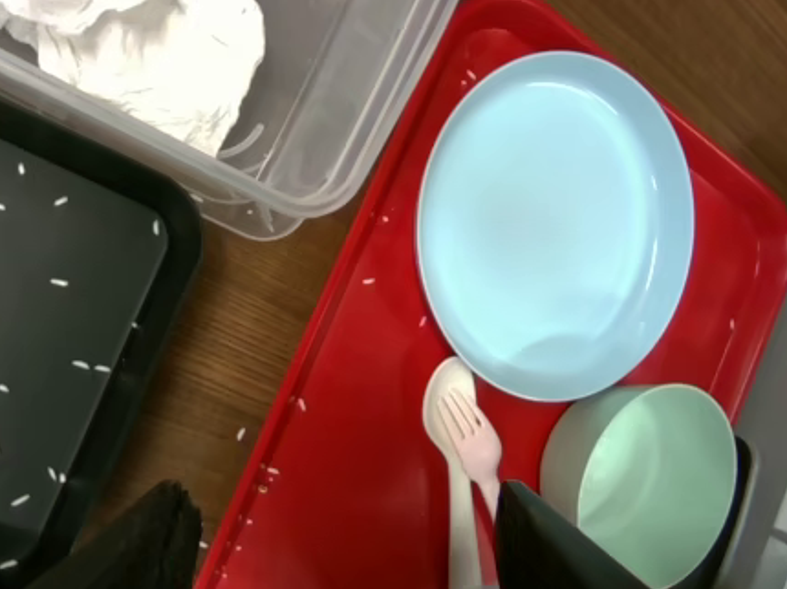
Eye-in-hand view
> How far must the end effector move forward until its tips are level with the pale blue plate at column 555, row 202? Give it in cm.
25.3
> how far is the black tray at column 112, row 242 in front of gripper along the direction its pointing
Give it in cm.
16.7
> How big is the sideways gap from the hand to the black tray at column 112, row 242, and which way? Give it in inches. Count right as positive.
-3.9
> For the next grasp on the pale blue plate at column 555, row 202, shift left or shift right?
right
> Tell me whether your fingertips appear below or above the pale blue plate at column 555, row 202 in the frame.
below
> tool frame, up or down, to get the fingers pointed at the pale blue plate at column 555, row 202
down
